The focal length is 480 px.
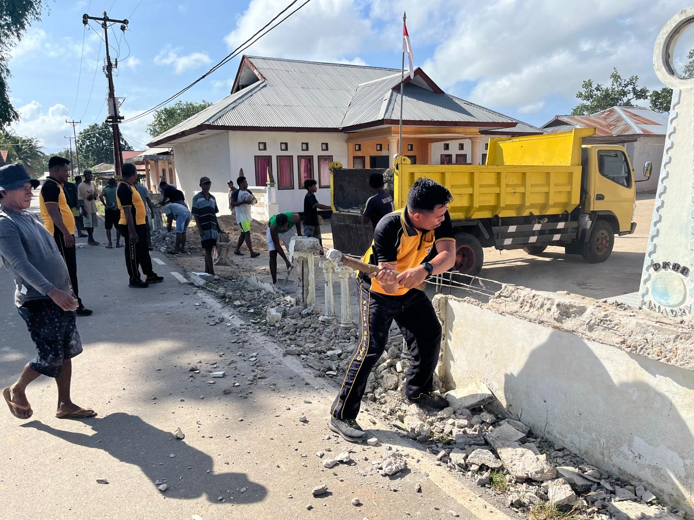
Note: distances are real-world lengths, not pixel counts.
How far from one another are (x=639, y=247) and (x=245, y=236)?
31.1 ft

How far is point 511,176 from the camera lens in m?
8.04

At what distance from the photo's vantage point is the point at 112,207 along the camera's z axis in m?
11.6

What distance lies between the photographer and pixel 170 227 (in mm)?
13625

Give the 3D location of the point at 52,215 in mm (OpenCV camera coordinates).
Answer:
(-3446, -518, 5660)

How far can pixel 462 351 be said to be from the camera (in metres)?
3.71

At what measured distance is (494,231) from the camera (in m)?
8.22

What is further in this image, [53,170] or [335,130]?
[335,130]

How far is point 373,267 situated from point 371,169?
5903mm

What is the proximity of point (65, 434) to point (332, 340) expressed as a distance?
2.52 meters

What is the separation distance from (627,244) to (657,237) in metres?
8.59

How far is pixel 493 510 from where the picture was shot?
2547 millimetres

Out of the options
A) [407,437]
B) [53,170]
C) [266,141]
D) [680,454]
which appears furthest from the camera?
[266,141]

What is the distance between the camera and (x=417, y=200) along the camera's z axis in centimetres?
300

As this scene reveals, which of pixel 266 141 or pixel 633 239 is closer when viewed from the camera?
pixel 633 239

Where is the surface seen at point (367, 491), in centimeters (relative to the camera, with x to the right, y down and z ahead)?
(11, 129, 269)

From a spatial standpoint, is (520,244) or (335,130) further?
(335,130)

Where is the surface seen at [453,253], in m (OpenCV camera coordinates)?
(0.70, -0.04, 3.19)

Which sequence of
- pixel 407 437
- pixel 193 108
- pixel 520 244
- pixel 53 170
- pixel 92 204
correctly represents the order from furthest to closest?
pixel 193 108 → pixel 92 204 → pixel 520 244 → pixel 53 170 → pixel 407 437

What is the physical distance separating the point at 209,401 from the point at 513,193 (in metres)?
6.25

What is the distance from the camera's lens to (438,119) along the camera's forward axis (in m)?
16.6

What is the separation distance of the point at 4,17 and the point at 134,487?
21841mm

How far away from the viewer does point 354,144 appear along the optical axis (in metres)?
18.7
